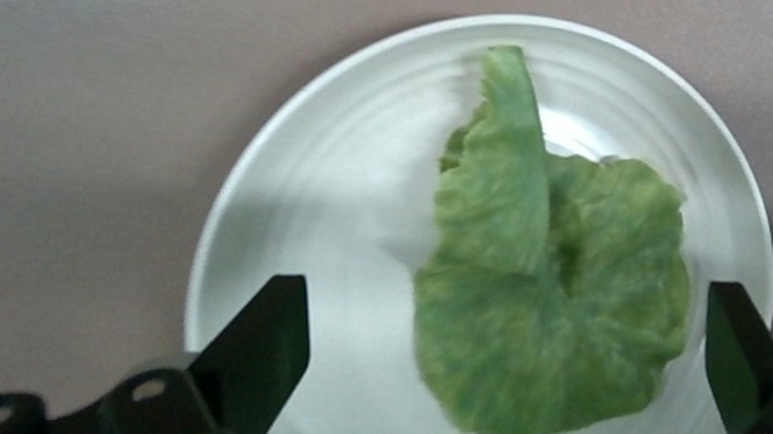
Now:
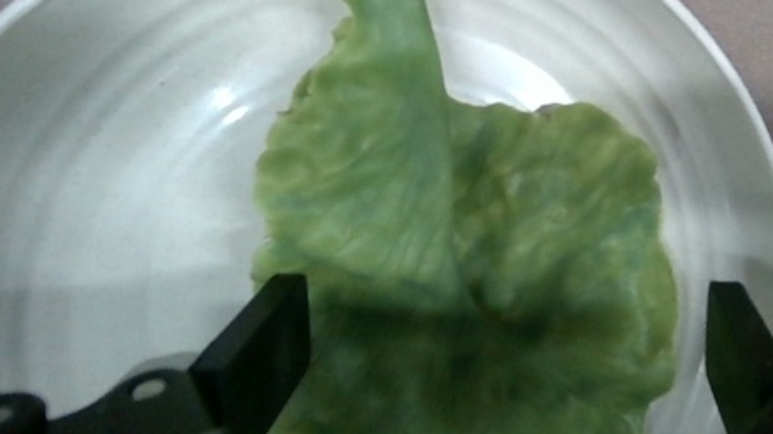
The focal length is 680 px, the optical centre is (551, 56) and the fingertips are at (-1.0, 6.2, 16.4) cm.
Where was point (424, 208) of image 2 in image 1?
[532, 228]
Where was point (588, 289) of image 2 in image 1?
[630, 283]
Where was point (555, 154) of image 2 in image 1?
[613, 193]
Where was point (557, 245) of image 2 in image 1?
[611, 253]
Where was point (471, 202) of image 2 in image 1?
[556, 220]
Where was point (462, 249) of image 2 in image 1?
[550, 253]
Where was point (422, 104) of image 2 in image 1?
[531, 161]
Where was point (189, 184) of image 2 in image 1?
[377, 201]
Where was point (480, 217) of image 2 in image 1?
[561, 231]
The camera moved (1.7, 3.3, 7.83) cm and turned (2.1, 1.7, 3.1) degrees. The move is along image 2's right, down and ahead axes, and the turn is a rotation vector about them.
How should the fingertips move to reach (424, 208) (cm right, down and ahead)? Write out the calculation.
Match in image 1: (532, 228)
Lens distortion: small
Without the rotation = (532, 228) rotated by (-2.1, -1.7, -3.1) degrees = (522, 256)
Disparity in x = 522 - 424 = 98 px
Pixels from centre = 522 - 551 = -29 px
Depth = (focal length · move right - pixels from centre · move ahead) / disparity = (680 · 1.7 - (-29) · 7.83) / 98 = (1156 - (-227.07)) / 98 = 1383.07 / 98 = 14.1 cm
Right of the camera = (x - centre x) · depth / focal length = (424 - 551) · 14.1 / 680 = -2.6 cm
Down from the camera = (y - centre y) · depth / focal length = (208 - 56) · 14.1 / 680 = 3.2 cm
From the fingertips = (right, down, depth) - fingertips = (-2.6, 3.2, 14.1) - (-1.0, 6.2, 16.4) = (-1.6, -3.0, -2.3) cm
Between the fingers? no
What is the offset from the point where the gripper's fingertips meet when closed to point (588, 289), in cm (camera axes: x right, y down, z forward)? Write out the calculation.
Match in image 1: (630, 283)
Lens distortion: small
Without the rotation = (630, 283) rotated by (-2.1, -1.7, -3.1) degrees = (623, 306)
Disparity in x = 623 - 588 = 35 px
Pixels from centre = 623 - 551 = 72 px
Depth = (focal length · move right - pixels from centre · move ahead) / disparity = (680 · 1.7 - 72 · 7.83) / 35 = (1156 - 563.76) / 35 = 592.24 / 35 = 16.9 cm
Right of the camera = (x - centre x) · depth / focal length = (588 - 551) · 16.9 / 680 = 0.9 cm
Down from the camera = (y - centre y) · depth / focal length = (289 - 56) · 16.9 / 680 = 5.8 cm
From the fingertips = (right, down, depth) - fingertips = (0.9, 5.8, 16.9) - (-1.0, 6.2, 16.4) = (1.9, -0.4, 0.5) cm
Between the fingers? maybe
